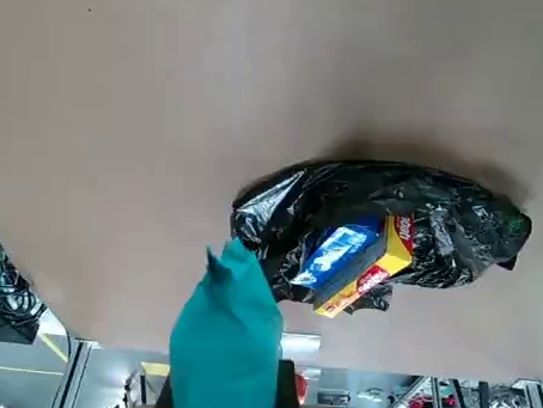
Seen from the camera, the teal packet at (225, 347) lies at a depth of 12.0 cm.
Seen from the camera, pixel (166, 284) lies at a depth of 87.3 cm.
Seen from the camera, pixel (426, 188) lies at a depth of 54.1 cm.
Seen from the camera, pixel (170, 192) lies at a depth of 64.9 cm.
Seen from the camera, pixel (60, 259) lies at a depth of 83.2 cm.
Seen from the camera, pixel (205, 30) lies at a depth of 44.9 cm.
